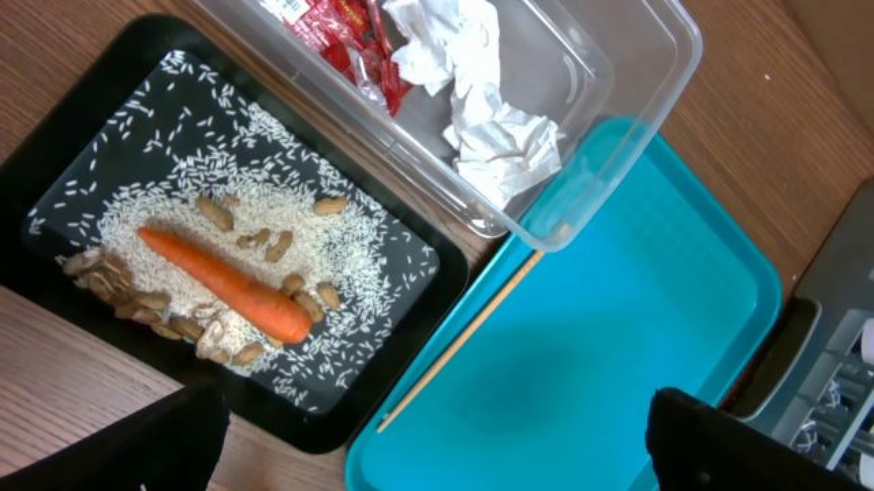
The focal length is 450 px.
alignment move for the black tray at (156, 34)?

left by 18.1 centimetres; up by 7.1 centimetres

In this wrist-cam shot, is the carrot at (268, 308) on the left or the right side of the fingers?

left

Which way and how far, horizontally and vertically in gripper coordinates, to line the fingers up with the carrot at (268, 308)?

left by 11.8 centimetres; down by 10.2 centimetres

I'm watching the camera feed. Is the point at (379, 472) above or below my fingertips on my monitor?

below

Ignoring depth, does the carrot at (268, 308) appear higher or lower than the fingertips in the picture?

higher

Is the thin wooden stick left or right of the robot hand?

left

